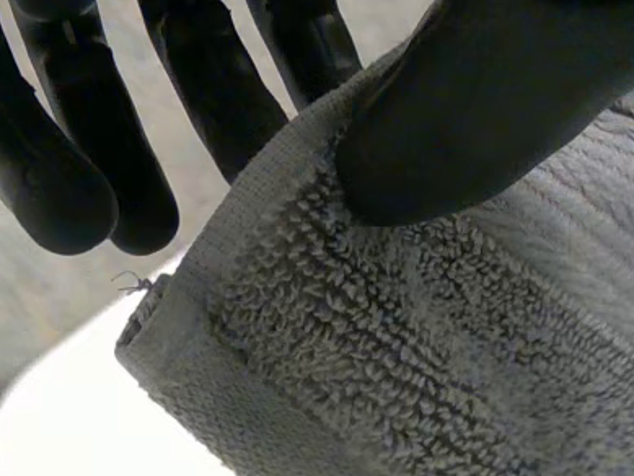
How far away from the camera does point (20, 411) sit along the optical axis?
0.544m

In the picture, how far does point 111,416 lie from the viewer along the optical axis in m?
0.460

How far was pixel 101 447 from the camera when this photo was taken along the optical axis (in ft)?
1.427

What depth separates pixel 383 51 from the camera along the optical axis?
66.0cm

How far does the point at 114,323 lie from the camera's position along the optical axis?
0.588 m

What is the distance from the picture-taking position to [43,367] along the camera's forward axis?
0.591m

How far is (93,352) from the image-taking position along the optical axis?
1.835 ft
